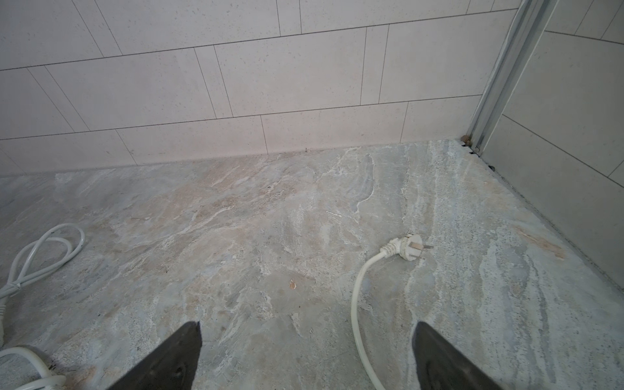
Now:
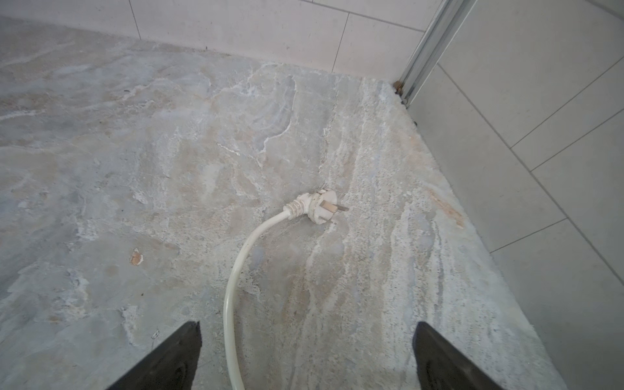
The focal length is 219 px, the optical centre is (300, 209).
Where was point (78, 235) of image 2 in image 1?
[261, 272]
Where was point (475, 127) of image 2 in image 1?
[560, 162]
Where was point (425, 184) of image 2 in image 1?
[510, 221]
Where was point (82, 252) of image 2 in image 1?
[265, 281]
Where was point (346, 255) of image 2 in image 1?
[438, 284]
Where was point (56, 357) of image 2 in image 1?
[263, 338]
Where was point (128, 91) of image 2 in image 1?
[269, 187]
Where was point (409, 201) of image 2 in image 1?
[495, 238]
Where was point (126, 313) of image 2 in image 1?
[293, 317]
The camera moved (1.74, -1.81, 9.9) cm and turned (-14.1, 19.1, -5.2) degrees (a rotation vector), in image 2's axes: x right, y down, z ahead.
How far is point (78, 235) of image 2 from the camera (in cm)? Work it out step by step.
In image 1: (261, 272)
Lens distortion: small
Corrected for the turn = (261, 272) rotated by (14.1, -19.1, 5.2) degrees = (177, 213)
Disparity in x = 177 - 78 = 99 px
Pixels from centre = 177 - 300 = -123 px
Depth = (focal length · move right - pixels from centre · move ahead) / disparity = (219 · 1.74 - (-123) · 9.9) / 99 = (381.06 - (-1217.7)) / 99 = 1598.76 / 99 = 16.1 cm
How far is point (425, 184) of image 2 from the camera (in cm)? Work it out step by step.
In image 1: (510, 221)
Lens distortion: small
Corrected for the turn = (510, 221) rotated by (14.1, -19.1, 5.2) degrees = (402, 182)
Disparity in x = 402 - 425 = -23 px
Pixels from centre = 402 - 300 = 102 px
Depth = (focal length · move right - pixels from centre · move ahead) / disparity = (219 · 1.74 - 102 · 9.9) / (-23) = (381.06 - 1009.8) / (-23) = -628.74 / (-23) = 27.3 cm
